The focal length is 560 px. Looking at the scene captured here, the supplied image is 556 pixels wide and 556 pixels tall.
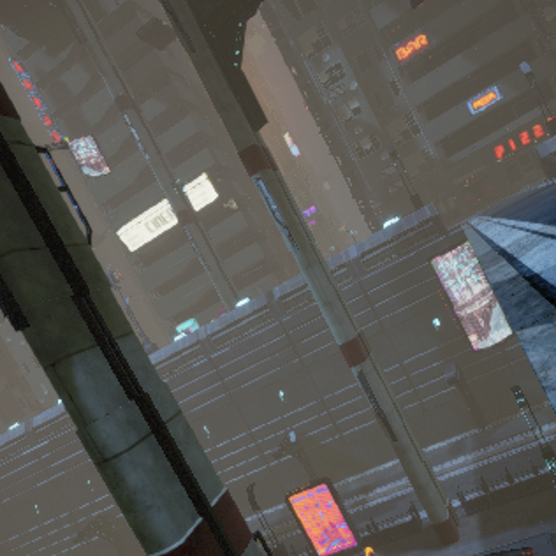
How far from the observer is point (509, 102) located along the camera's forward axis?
136 feet

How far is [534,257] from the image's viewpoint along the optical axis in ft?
20.1

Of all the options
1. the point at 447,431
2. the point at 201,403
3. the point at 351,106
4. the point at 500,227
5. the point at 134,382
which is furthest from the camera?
the point at 351,106

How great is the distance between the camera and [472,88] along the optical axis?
42.2 metres

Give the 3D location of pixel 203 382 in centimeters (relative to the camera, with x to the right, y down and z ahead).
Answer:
(-526, 773, 4002)

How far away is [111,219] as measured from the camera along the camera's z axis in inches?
2126

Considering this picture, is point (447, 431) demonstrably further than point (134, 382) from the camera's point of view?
Yes

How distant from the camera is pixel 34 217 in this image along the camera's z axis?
9964 mm

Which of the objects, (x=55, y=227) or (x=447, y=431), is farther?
(x=447, y=431)

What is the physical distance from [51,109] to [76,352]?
50.9 meters

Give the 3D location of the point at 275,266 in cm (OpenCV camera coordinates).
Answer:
(-9, -70, 5284)

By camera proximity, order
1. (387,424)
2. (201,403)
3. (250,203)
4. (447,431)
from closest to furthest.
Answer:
1. (387,424)
2. (447,431)
3. (201,403)
4. (250,203)

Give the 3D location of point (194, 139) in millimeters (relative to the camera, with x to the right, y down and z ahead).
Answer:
(-7162, -11695, 52100)

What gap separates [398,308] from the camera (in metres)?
35.6

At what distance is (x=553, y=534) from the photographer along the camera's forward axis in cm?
2041

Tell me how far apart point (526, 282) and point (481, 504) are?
23711mm

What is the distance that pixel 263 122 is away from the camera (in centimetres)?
2494

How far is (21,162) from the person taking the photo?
34.4 feet

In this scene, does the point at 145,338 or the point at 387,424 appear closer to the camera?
the point at 387,424

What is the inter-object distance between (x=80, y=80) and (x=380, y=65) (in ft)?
86.5

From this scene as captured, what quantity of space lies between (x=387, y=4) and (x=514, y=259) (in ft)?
135

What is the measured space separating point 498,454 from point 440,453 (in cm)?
481

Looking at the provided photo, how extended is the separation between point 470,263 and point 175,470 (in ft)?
91.6
